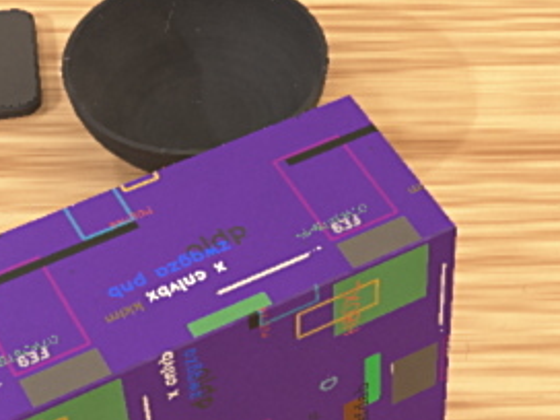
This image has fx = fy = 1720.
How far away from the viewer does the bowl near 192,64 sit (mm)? 860 mm
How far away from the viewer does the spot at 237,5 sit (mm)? 852 mm
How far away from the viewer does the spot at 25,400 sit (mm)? 479 mm
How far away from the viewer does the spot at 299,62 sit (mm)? 835 mm
